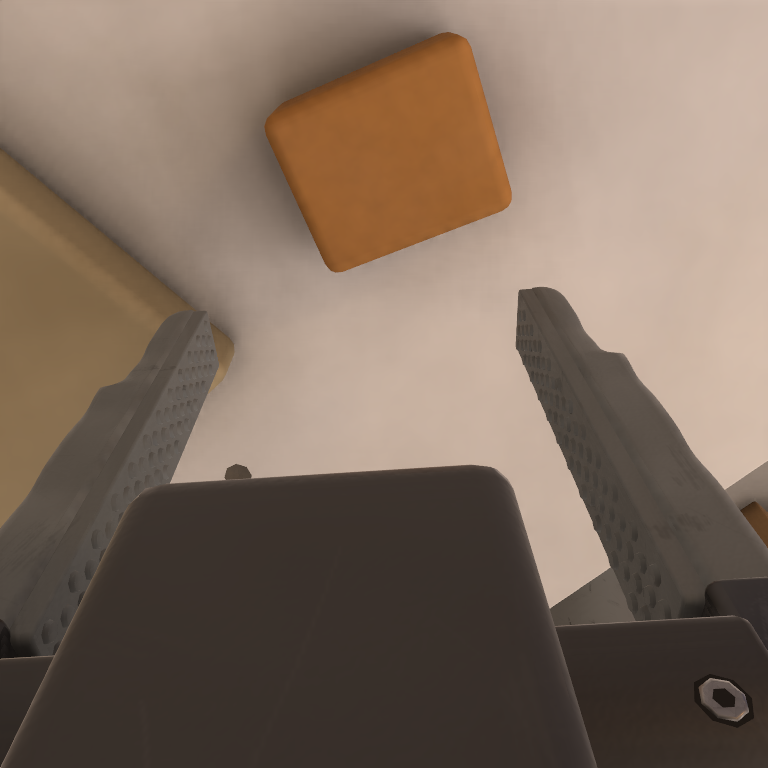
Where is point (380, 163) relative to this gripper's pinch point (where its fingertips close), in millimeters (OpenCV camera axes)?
(4, -42, -7)

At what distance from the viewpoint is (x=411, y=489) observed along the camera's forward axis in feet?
0.159

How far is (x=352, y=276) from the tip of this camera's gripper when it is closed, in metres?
0.046

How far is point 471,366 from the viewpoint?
0.227 m

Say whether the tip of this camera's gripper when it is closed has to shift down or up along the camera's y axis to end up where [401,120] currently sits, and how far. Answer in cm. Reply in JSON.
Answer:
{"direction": "up", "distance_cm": 5.1}

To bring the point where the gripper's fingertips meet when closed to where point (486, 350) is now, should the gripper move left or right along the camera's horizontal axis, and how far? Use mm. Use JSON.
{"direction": "right", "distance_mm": 42}

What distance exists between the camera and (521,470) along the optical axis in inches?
9.91

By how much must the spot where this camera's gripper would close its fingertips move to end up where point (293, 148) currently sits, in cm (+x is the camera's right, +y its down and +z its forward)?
(-1.8, -4.5, -0.9)

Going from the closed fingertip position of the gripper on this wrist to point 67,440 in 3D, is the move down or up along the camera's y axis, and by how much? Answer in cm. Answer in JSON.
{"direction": "down", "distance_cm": 2.5}

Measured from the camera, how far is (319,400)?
23.3cm

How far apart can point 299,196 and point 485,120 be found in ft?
0.168

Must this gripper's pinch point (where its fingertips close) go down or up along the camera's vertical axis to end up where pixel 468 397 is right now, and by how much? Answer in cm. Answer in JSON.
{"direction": "down", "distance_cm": 2.0}

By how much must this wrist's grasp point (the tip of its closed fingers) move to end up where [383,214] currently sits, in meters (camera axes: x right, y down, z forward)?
(0.005, -0.030, 0.000)

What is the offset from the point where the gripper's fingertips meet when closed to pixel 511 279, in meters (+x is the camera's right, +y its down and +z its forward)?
(0.048, -0.020, 0.042)

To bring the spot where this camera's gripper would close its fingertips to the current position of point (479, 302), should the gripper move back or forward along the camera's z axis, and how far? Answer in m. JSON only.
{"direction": "forward", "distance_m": 0.046}

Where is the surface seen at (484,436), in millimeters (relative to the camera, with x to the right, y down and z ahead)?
(39, 20, 243)

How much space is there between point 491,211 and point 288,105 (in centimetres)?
5.9

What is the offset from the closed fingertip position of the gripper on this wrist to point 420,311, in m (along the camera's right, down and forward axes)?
(0.018, -0.010, 0.048)

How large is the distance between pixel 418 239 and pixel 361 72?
44 mm

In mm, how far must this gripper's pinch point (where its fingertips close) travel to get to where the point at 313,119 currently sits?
53
